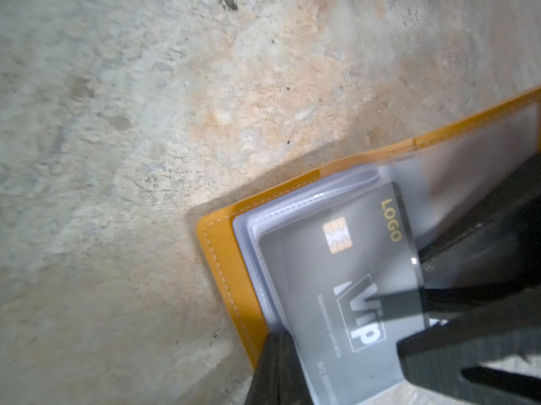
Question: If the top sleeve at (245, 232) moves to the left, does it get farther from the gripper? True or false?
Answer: true

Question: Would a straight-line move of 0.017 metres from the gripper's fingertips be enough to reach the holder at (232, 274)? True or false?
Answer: false

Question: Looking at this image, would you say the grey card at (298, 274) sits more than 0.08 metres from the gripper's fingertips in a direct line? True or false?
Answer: false

